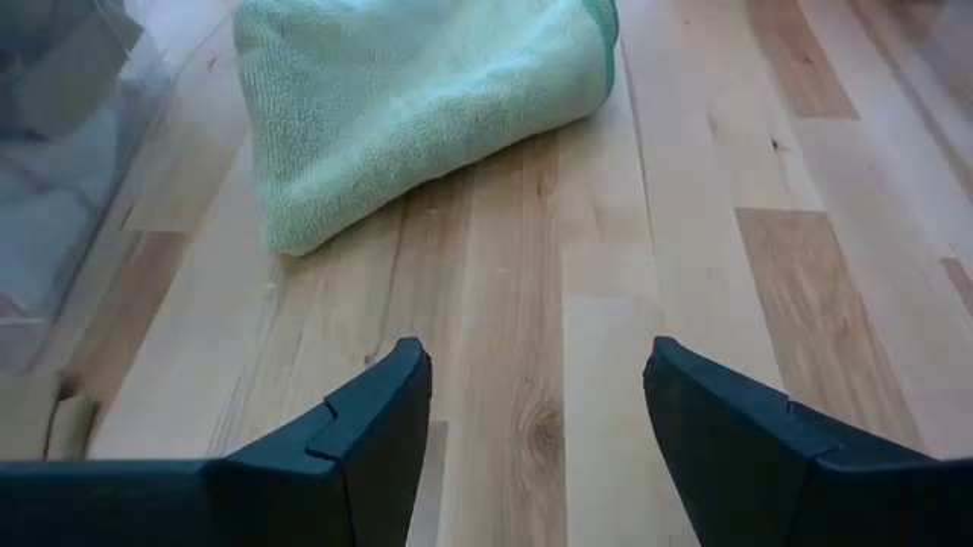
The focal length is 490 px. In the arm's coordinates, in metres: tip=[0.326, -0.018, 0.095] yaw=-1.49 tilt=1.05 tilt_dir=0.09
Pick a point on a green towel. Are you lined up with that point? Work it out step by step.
Green towel: pixel (411, 105)
Going straight down, the gripper lands at: (521, 486)
Error right in the image ≈ -0.049 m
Error up in the image ≈ 0.159 m
Image right, in the arm's axes = (cos(yaw), sin(yaw)) = (cos(-1.49), sin(-1.49)) = (0.081, -0.997)
Image up, in the arm's axes = (-sin(yaw), cos(yaw)) = (0.997, 0.081)
Move = error right · image right + error up · image up = -0.049 · (0.081, -0.997) + 0.159 · (0.997, 0.081) = (0.155, 0.062) m
Goal = tip + move = (0.326, -0.018) + (0.155, 0.062) = (0.481, 0.044) m
Length of the move = √(0.155² + 0.062²) = 0.167 m
Lined up (within 0.02 m)? 0.167 ≥ 0.02, so no
